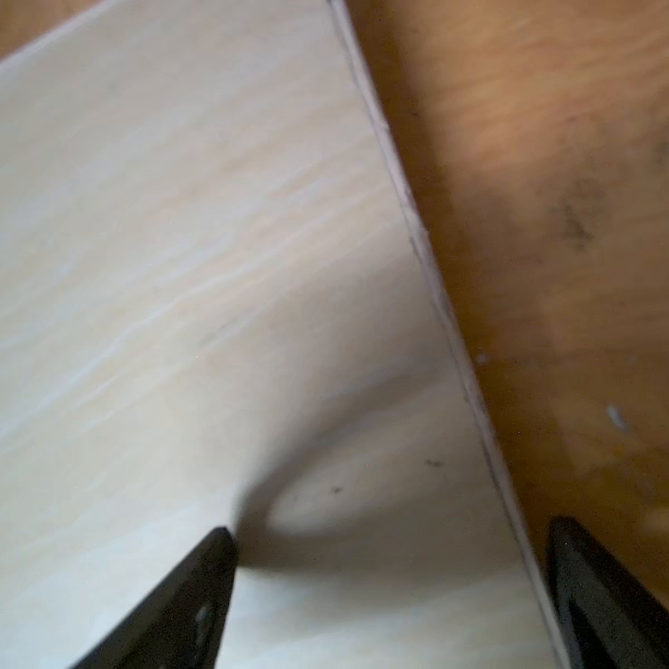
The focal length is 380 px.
wrist view, how much up or down to line the jaws with the board at pixel (101,289)? 52 mm up
Figure out whether the board at pixel (101,289) lies left or right of the hand. left
Is the board at pixel (101,289) still farther away than 60 mm along the line the tool tip is pointing? no
